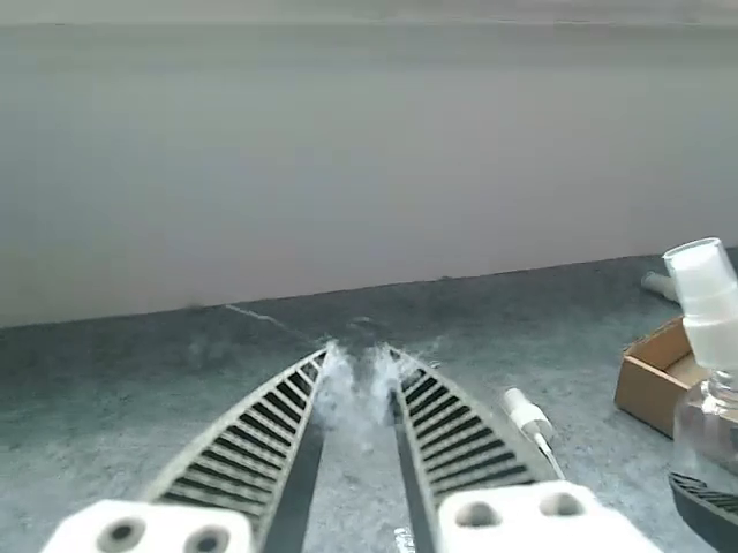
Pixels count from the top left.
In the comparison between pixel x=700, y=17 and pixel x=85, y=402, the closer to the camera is pixel x=85, y=402.
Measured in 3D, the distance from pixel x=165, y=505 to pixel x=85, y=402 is 0.34 m.
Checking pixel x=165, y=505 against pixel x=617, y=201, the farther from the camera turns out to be pixel x=617, y=201.
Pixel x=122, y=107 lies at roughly 0.41 m from the camera.
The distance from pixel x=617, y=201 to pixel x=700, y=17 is 0.18 m.
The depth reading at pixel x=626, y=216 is 0.56 m.
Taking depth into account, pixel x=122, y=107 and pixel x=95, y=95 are 0.02 m apart.
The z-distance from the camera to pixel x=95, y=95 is 0.40 m.
